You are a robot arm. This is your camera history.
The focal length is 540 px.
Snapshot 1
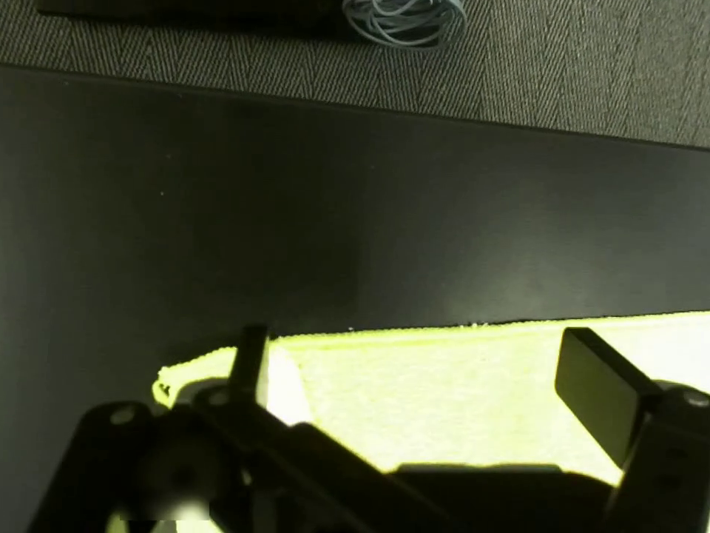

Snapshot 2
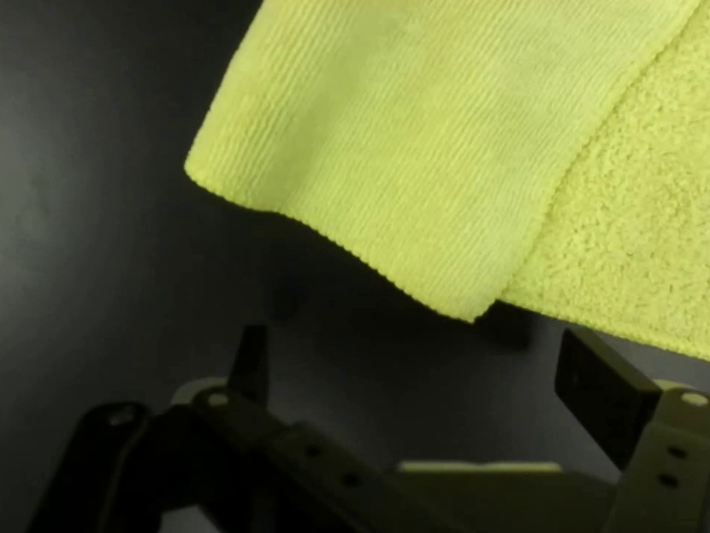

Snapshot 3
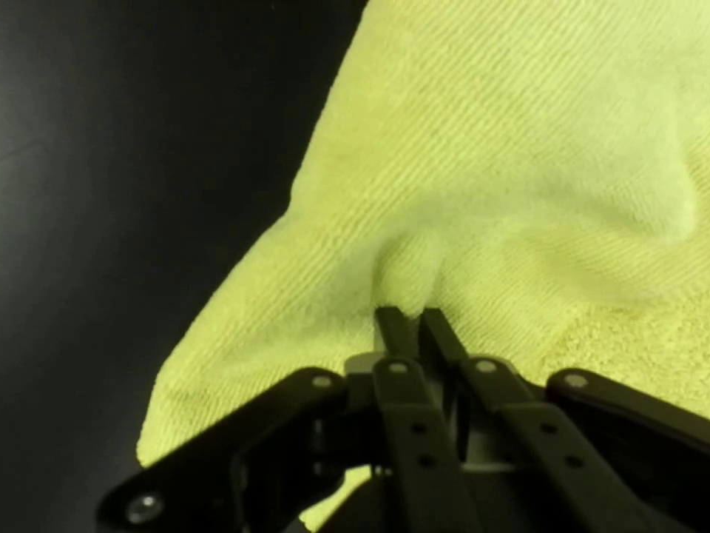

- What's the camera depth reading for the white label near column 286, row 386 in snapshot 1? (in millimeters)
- 215 millimeters
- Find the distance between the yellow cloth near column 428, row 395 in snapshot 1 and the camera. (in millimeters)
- 230 millimeters
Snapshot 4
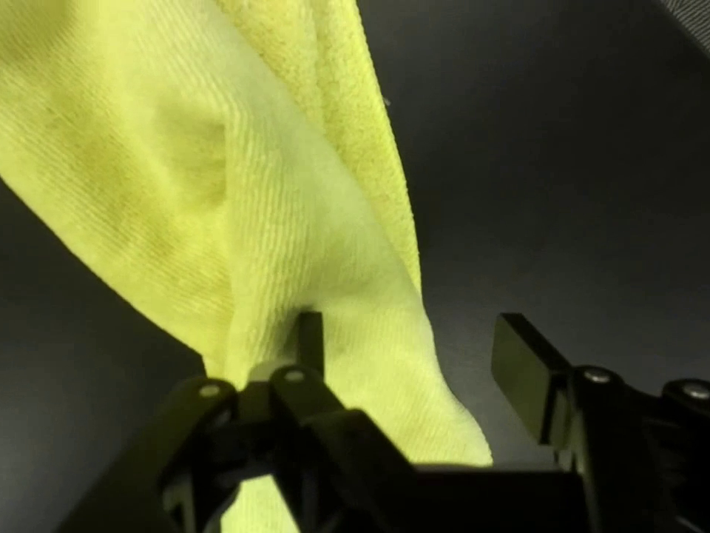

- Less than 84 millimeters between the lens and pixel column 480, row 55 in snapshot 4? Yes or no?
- no
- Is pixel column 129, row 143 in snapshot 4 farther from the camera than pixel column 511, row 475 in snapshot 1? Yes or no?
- yes
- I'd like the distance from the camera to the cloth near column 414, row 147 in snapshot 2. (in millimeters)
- 157 millimeters
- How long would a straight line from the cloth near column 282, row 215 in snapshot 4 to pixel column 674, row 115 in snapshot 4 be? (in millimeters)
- 166 millimeters
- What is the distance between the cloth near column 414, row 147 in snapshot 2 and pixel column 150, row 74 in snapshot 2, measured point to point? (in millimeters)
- 86 millimeters
